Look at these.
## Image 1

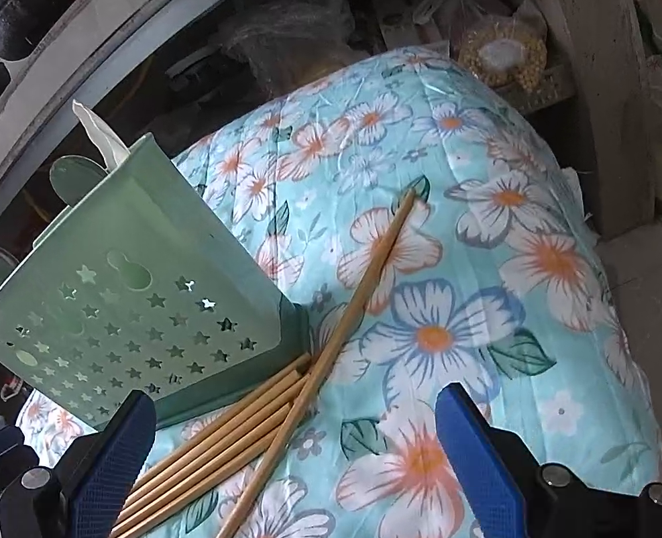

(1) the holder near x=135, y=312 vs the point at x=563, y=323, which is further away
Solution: The holder near x=135, y=312
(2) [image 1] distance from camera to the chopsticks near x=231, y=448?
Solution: 20.5 cm
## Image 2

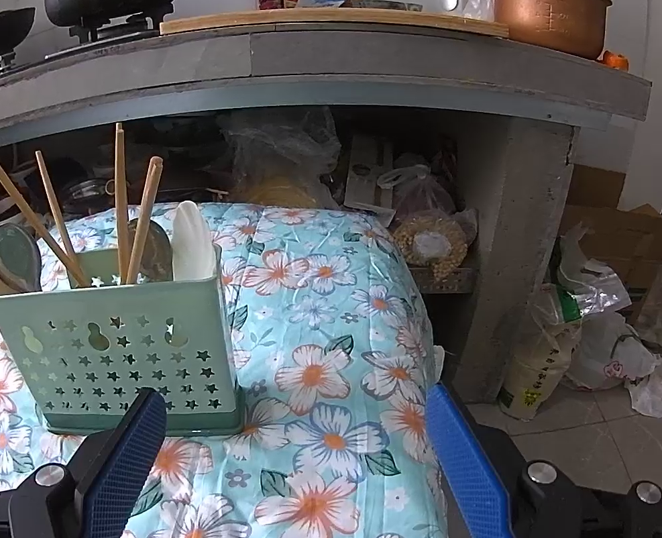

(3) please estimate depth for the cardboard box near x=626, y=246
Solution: 88.9 cm
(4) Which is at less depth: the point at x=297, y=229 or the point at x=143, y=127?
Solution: The point at x=297, y=229
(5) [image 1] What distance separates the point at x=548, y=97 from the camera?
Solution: 51.6 cm
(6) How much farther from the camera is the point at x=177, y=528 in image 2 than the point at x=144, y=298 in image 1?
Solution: 5.1 cm
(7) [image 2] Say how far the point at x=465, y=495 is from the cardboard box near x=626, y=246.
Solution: 111.0 cm
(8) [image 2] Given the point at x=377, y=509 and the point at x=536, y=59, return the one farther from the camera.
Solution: The point at x=536, y=59
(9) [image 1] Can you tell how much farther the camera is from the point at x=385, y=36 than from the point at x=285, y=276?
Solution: 35.0 cm
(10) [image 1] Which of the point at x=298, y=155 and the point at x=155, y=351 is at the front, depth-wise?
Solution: The point at x=155, y=351
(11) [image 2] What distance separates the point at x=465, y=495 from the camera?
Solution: 8.4 cm
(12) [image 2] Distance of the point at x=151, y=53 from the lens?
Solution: 45.0 cm
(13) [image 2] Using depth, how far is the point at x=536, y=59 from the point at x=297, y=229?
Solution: 41.5 cm
